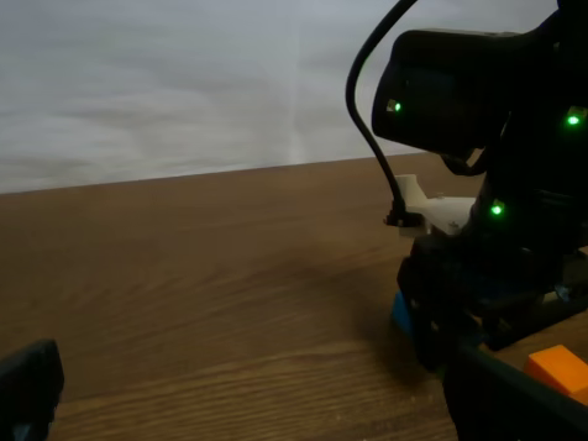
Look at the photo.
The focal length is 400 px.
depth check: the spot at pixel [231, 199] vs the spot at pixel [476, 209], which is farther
spot at pixel [231, 199]
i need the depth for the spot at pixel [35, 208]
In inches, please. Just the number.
20.0
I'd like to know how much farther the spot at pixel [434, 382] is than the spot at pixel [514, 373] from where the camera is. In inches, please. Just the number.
9.3
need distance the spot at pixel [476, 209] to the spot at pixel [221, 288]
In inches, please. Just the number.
9.5
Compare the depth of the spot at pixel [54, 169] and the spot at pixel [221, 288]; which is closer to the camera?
spot at pixel [221, 288]
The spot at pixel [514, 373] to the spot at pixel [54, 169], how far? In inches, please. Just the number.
24.6
